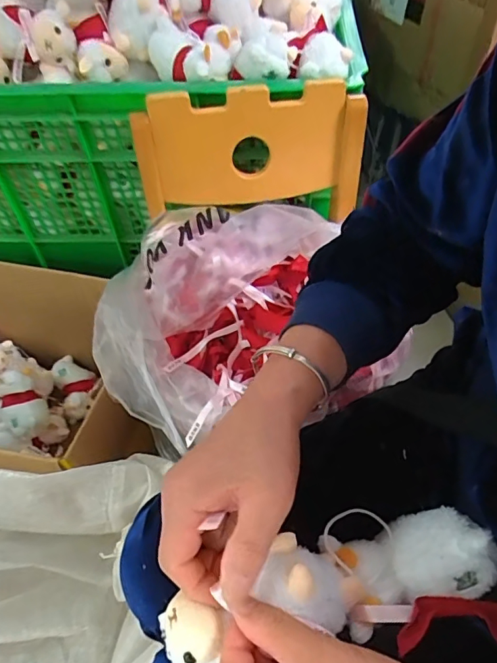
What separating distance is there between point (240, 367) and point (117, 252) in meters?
0.349

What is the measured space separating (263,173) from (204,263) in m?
0.141

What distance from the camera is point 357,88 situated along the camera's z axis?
0.609 metres

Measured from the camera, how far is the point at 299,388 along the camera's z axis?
311mm

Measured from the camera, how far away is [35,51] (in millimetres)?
633

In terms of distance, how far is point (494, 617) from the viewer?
0.312 m

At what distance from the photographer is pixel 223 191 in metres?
0.656

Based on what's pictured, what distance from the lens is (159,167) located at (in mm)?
628

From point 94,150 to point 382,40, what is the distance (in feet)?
1.936

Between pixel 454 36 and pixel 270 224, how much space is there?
47.5 centimetres

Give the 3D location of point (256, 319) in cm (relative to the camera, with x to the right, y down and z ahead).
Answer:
(1.2, -1.4, 65.2)

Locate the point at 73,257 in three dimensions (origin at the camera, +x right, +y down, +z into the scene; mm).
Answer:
(-298, -124, 842)

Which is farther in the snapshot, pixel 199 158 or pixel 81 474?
pixel 199 158

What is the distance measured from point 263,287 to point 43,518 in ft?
1.350

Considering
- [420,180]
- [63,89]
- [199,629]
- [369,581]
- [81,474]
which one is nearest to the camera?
[199,629]

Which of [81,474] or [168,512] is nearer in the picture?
[168,512]

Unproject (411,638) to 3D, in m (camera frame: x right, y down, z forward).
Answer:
(0.106, 0.199, 0.288)

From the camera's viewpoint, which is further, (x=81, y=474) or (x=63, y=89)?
(x=63, y=89)

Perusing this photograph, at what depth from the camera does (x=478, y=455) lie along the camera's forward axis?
34.2 centimetres

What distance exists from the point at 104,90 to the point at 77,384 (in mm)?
507

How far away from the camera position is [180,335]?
0.602 m

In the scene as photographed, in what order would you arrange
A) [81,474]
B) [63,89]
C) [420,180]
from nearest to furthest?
[420,180]
[81,474]
[63,89]

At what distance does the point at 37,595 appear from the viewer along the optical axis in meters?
0.661
